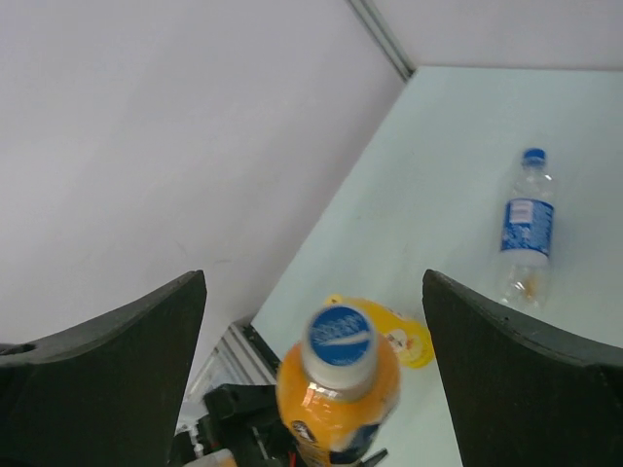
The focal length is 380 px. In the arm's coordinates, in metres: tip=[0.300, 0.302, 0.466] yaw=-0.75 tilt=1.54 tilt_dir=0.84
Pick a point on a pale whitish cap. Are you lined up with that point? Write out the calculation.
Pale whitish cap: at (341, 341)
Going straight down, the gripper lands at: (564, 433)
Error right in the image ≈ -0.009 m
Error up in the image ≈ -0.014 m (measured parallel to the ground, though from here the point appears above the landing spot)
Image right, in the arm's axes = (cos(yaw), sin(yaw)) = (cos(-0.75), sin(-0.75)) = (0.732, -0.682)
Image up, in the arm's axes = (-sin(yaw), cos(yaw)) = (0.682, 0.732)
Move = error right * image right + error up * image up = -0.009 * (0.732, -0.682) + (-0.014) * (0.682, 0.732) = (-0.016, -0.004) m
Goal = tip + move = (0.300, 0.302) + (-0.016, -0.004) = (0.284, 0.298) m
Length of the move = sqrt((-0.016)^2 + (-0.004)^2) = 0.016 m
Lined up (within 0.02 m)? 0.016 < 0.02, so yes
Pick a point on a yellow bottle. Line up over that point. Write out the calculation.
Yellow bottle: at (338, 378)
Going straight down, the gripper lands at: (564, 433)
Error right in the image ≈ -0.014 m
Error up in the image ≈ -0.028 m (measured parallel to the ground, though from here the point appears above the landing spot)
Image right, in the arm's axes = (cos(yaw), sin(yaw)) = (cos(-0.75), sin(-0.75)) = (0.732, -0.682)
Image up, in the arm's axes = (-sin(yaw), cos(yaw)) = (0.682, 0.732)
Move = error right * image right + error up * image up = -0.014 * (0.732, -0.682) + (-0.028) * (0.682, 0.732) = (-0.029, -0.011) m
Goal = tip + move = (0.300, 0.302) + (-0.029, -0.011) = (0.271, 0.291) m
Length of the move = sqrt((-0.029)^2 + (-0.011)^2) = 0.031 m
Lined up already (within 0.02 m)? 0.031 >= 0.02, so no
